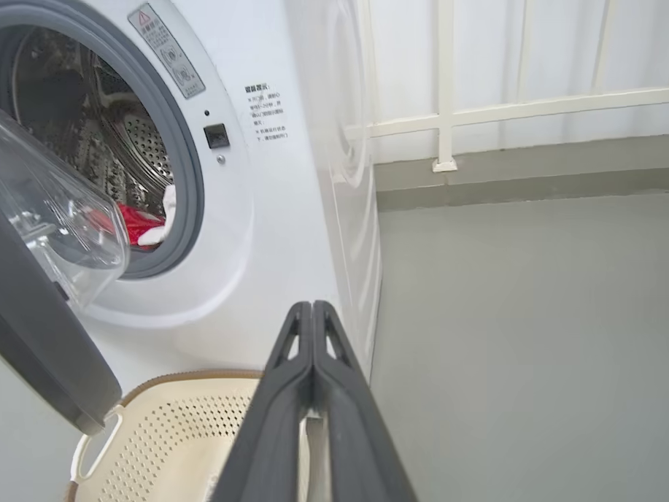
Query: What's the range from the camera to pixel [198, 139]?
A) 0.53 m B) 0.37 m
Result: B
Query: Which has the larger depth value, pixel [602, 365] or the grey gasket at [191, 203]?
A) the grey gasket at [191, 203] B) pixel [602, 365]
Result: B
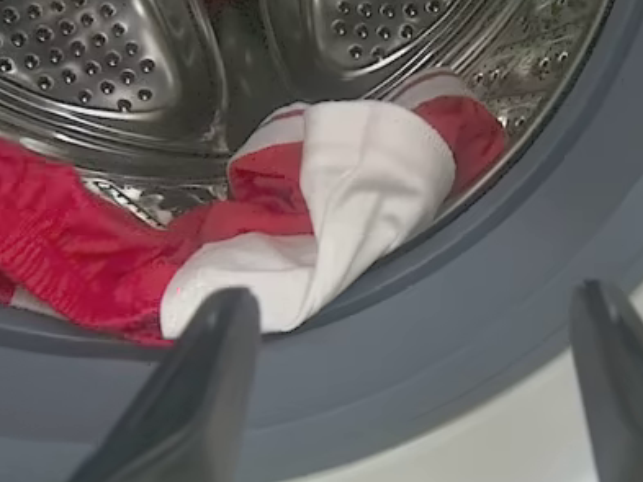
Query: What's the range from the camera to pixel [373, 257]?
A) 0.28 m B) 0.15 m C) 0.08 m
Result: A
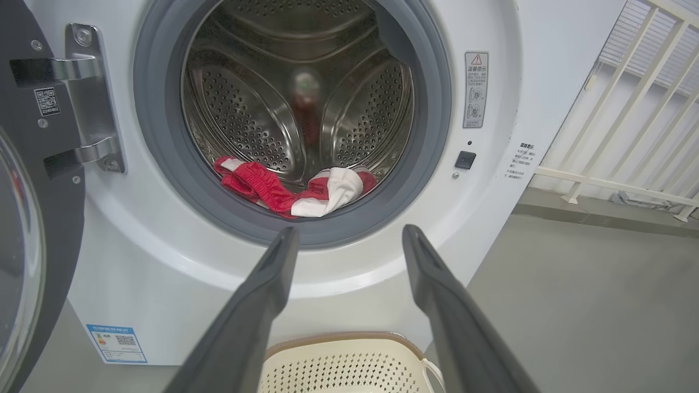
Query: What's the range from the camera to the white railing at [627, 109]?
A) 1.19 m B) 0.79 m C) 0.53 m D) 0.35 m
Result: A
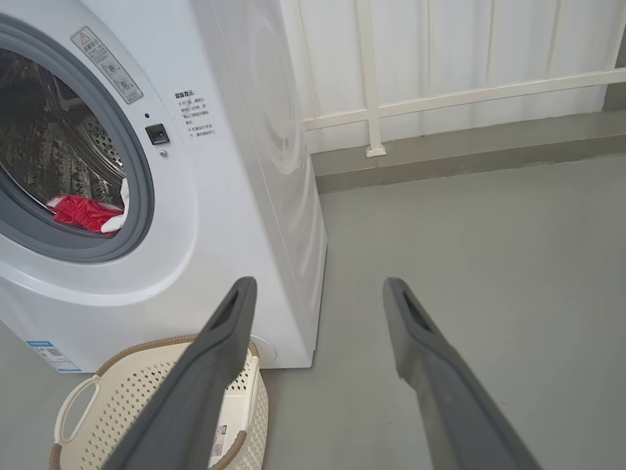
Query: What's the range from the camera to the white railing at [481, 95]?
A) 0.62 m B) 1.19 m C) 2.27 m
Result: B
